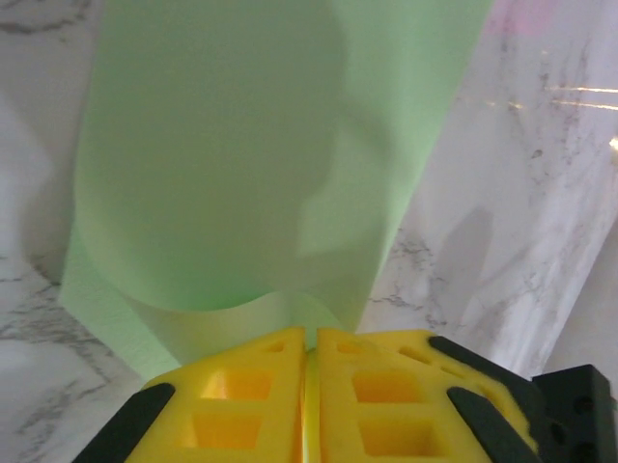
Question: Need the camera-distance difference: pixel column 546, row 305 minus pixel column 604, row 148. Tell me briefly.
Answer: Around 66 mm, I think.

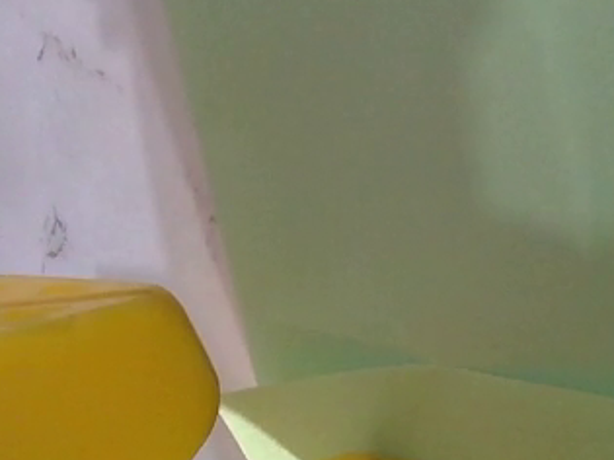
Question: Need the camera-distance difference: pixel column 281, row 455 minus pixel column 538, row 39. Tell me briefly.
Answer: Around 48 mm, I think.

